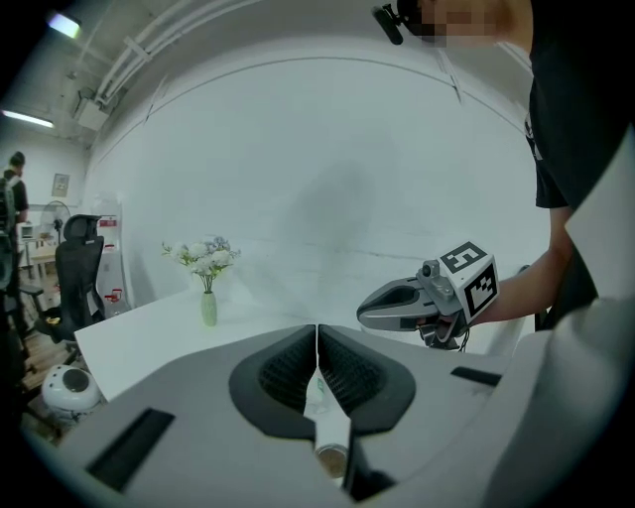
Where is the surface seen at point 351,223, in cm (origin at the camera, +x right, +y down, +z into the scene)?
(12.9, -12.1, 58.4)

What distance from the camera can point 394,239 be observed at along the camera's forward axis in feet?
1.880

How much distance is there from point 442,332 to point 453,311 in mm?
47

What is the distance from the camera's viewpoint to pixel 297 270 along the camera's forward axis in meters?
0.621

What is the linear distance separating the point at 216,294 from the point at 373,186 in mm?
899

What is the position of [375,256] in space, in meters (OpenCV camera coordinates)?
(0.228, 0.010, 0.586)

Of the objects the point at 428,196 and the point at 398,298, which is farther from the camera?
the point at 428,196

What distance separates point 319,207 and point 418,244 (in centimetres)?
43.9

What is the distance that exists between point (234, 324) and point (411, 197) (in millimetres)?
871

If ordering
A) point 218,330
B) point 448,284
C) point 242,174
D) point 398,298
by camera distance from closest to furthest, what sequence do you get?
point 448,284 < point 398,298 < point 218,330 < point 242,174

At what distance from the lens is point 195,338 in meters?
0.372

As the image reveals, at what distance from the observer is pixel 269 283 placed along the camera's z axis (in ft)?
2.094

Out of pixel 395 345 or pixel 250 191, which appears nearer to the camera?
pixel 395 345

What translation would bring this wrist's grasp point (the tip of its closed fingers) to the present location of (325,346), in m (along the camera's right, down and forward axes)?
(-0.003, 0.011, -0.015)

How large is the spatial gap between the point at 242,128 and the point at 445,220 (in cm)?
108.3

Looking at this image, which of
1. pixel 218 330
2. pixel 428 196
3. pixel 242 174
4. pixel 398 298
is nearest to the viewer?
pixel 398 298

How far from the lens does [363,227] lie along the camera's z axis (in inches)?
22.87

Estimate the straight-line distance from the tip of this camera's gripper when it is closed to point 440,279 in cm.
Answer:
17.7

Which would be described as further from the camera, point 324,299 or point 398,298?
point 324,299

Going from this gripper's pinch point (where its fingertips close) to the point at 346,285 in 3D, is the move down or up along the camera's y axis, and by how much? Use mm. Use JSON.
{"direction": "down", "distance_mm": 76}

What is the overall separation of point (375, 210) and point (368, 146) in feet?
0.957

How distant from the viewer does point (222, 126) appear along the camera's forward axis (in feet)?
1.973

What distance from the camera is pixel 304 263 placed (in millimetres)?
616

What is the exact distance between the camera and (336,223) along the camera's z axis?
23.20 inches

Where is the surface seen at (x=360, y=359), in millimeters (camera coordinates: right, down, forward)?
(21, 53, 65)

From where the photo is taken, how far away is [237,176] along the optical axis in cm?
61.4

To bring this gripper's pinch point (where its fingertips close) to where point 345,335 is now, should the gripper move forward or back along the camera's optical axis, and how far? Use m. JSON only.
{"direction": "back", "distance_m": 0.021}
